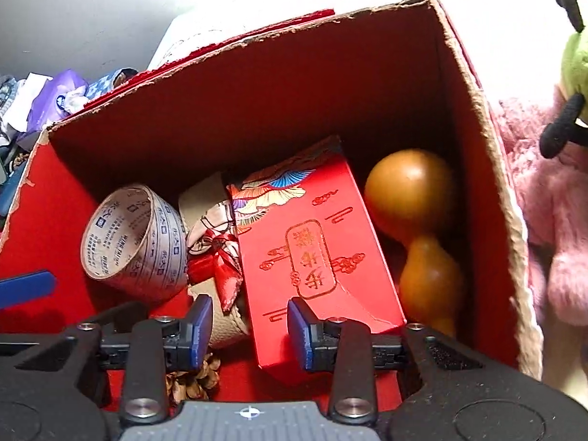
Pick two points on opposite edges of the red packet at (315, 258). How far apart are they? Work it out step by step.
True size ≈ 8.0 cm
Opposite edges: (245, 283), (376, 238)
Size in the image = √((376 − 245)² + (283 − 238)²) = 139 px
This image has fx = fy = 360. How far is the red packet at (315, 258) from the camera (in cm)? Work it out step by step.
Depth = focal length × true size ÷ size in the image = 360 × 8.0 ÷ 139 = 20.7 cm
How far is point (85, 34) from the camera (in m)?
0.622
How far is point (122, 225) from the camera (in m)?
0.313
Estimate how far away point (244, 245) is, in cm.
22.2
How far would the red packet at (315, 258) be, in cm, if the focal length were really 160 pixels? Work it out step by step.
Depth = focal length × true size ÷ size in the image = 160 × 8.0 ÷ 139 = 9.2 cm
